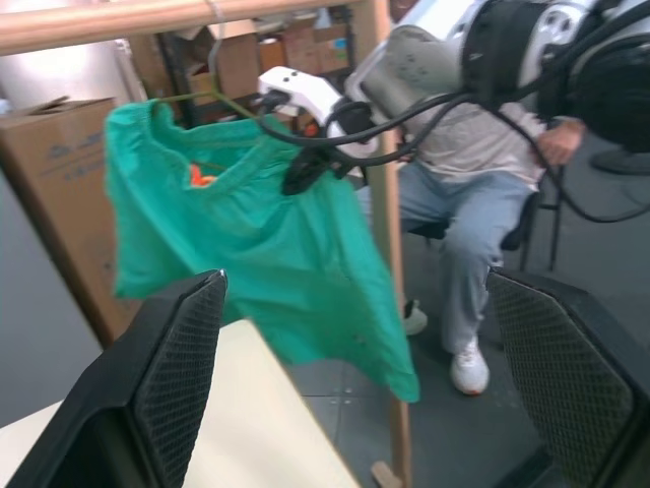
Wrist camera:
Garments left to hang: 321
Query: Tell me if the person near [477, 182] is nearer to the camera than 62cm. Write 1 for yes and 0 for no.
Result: 0
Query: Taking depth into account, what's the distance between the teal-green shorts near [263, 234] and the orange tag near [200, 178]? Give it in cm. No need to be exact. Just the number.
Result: 9
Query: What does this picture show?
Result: It shows a robot arm handling a green garment hanging from a wooden rack, with a person sitting in the background.
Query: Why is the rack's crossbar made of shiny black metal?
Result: It isn't; the crossbar is light wood.
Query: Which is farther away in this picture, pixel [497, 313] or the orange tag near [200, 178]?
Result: orange tag near [200, 178]
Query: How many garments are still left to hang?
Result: 321 garments
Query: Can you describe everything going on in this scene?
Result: A green garment hangs from a wooden rack while a white and black robot arm reaches in and its gripper touches the cloth. Behind it, someone in jeans and white shoes sits on a chair, and cardboard boxes are stacked on the left. Two dark textured gripper fingers frame the view near a pale tabletop.
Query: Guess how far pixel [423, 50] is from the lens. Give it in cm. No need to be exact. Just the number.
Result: 28
